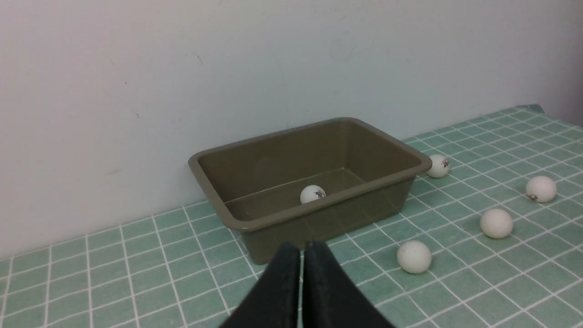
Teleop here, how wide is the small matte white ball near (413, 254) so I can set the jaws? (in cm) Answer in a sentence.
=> To fit around the small matte white ball near (413, 254), the fingers should spread 3.9 centimetres.
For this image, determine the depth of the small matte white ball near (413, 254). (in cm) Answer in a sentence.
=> Relative to the camera, the small matte white ball near (413, 254) sits at a depth of 49.5 centimetres.
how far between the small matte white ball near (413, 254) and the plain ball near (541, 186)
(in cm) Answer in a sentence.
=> The straight-line distance between the small matte white ball near (413, 254) and the plain ball near (541, 186) is 26.2 centimetres.
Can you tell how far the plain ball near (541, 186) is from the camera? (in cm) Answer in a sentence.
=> Measured from the camera, the plain ball near (541, 186) is 61.2 centimetres away.
